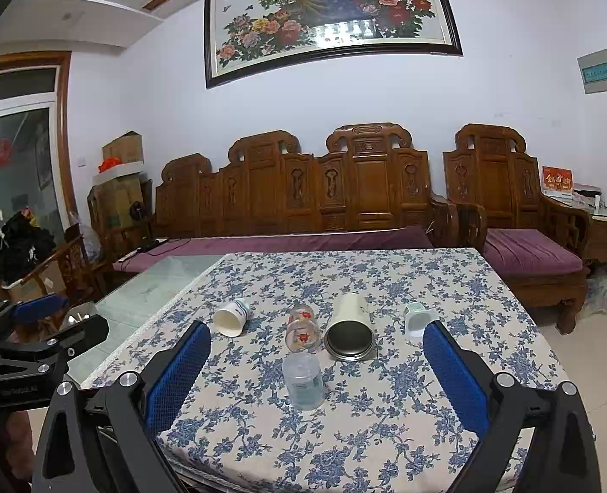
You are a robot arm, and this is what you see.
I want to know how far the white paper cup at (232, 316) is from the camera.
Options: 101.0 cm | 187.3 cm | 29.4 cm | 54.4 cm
54.4 cm

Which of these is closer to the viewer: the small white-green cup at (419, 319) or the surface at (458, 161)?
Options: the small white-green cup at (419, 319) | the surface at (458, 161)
the small white-green cup at (419, 319)

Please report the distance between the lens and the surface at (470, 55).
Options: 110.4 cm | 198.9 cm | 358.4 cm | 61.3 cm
110.4 cm

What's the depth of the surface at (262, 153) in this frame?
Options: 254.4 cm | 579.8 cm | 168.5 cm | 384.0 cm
168.5 cm

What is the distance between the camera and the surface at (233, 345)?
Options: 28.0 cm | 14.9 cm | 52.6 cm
52.6 cm

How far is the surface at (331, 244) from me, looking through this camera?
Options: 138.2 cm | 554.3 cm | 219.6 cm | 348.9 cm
138.2 cm

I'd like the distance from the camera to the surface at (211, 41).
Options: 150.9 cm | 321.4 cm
150.9 cm

